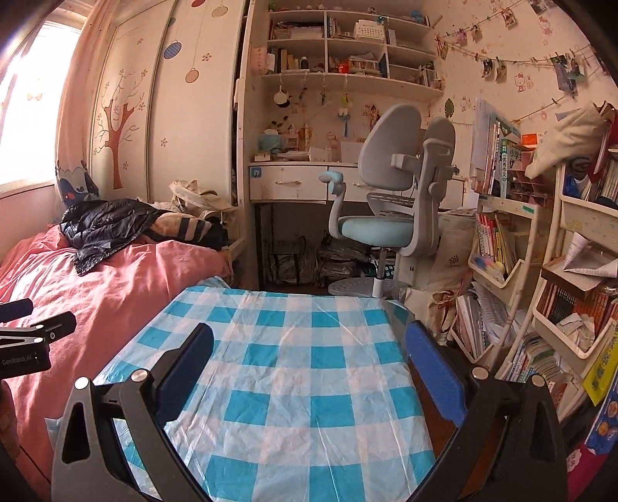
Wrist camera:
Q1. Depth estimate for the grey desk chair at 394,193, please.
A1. Maybe 0.724 metres.

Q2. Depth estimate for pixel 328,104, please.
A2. Maybe 1.365 metres.

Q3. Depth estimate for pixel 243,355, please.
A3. Maybe 0.348 metres.

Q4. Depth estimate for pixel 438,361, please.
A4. Maybe 0.078 metres.

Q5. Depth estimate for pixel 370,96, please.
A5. Maybe 1.365 metres.

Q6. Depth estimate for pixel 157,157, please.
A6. Maybe 1.064 metres.

